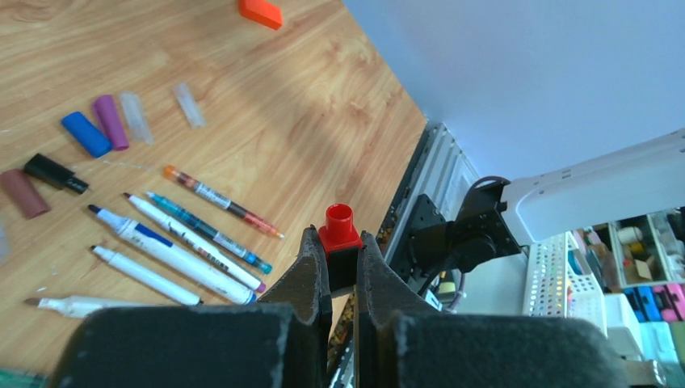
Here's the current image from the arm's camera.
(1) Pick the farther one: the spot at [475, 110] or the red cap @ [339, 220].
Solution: the spot at [475, 110]
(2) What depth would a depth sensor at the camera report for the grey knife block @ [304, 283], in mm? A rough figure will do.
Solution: grey knife block not found
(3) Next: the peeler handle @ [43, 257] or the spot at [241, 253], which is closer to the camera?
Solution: not in view
